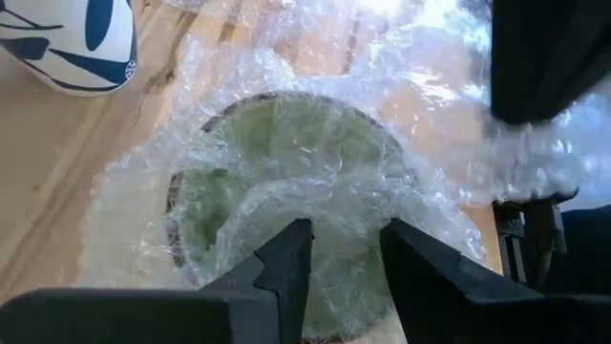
| the wrap @ (315, 182) camera range | 11 cm |
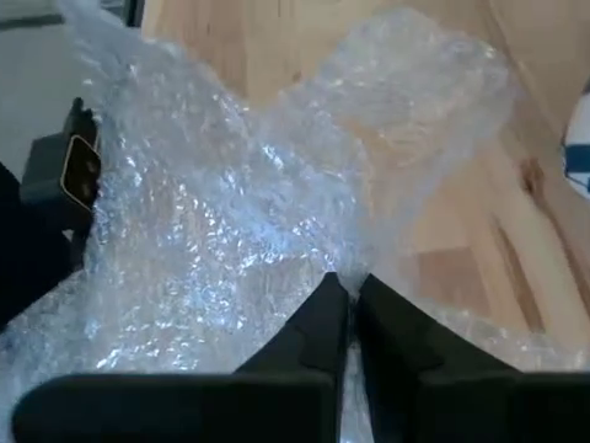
| point (525, 209) camera range | 23 cm |
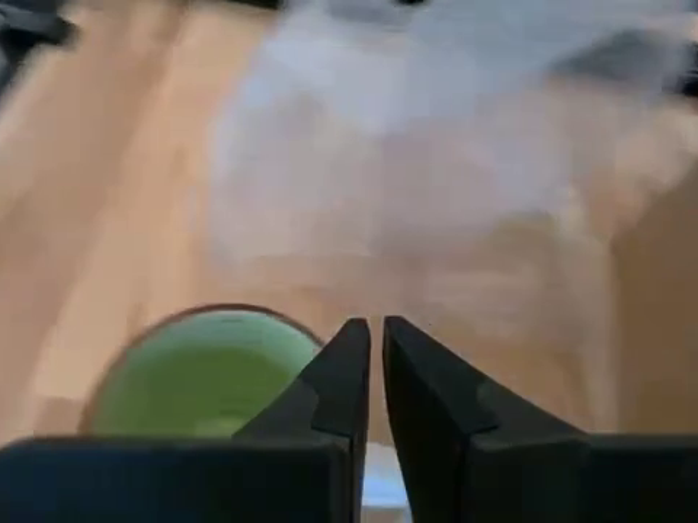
| the green mug @ (198, 379) camera range | 17 cm |
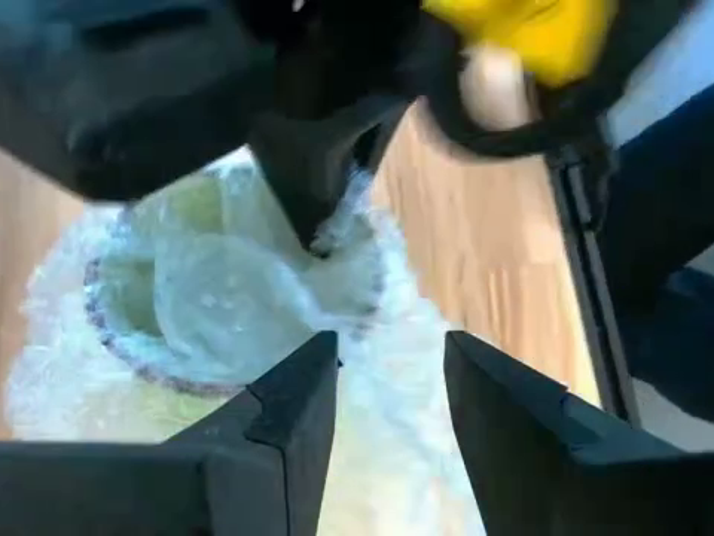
| point (582, 402) camera range | 7 cm |
